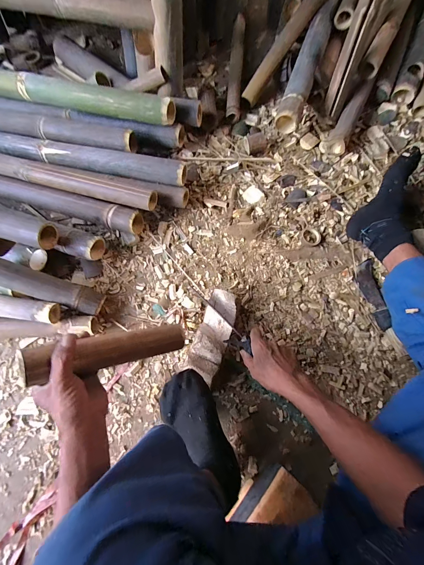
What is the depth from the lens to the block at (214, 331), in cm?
61.6
